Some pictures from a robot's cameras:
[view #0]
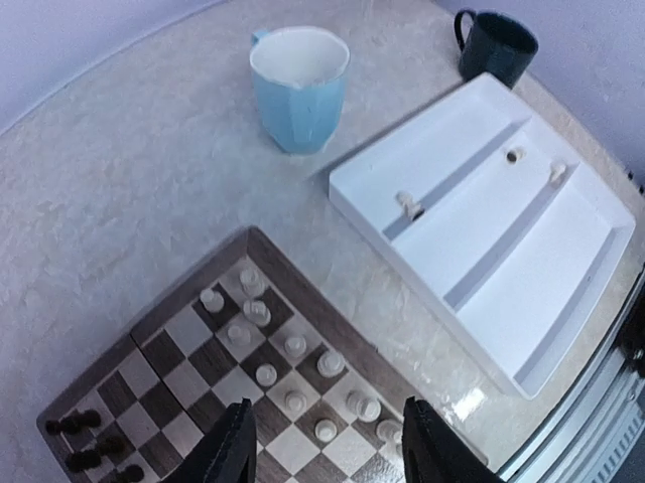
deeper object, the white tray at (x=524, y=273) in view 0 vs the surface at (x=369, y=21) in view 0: The surface at (x=369, y=21) in view 0.
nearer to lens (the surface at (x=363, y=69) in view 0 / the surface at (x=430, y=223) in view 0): The surface at (x=430, y=223) in view 0.
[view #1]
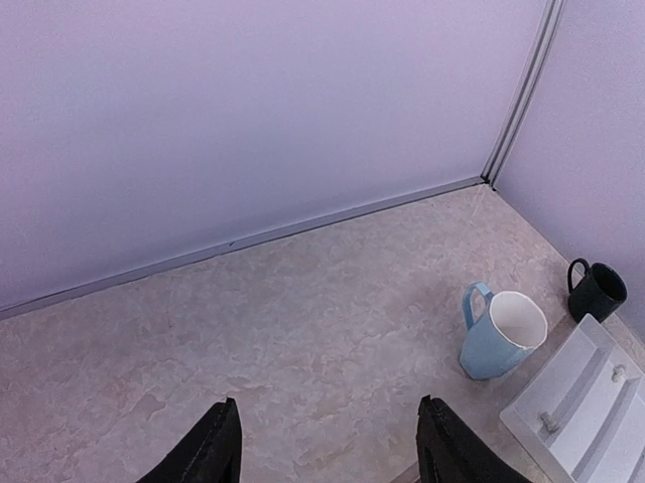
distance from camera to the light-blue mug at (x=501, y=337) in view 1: 345 millimeters.
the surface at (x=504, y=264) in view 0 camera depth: 314 millimeters.
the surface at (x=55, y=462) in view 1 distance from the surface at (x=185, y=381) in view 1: 200 millimeters.
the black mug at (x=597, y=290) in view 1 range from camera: 458 millimeters.
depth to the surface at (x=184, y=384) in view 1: 374 millimeters.
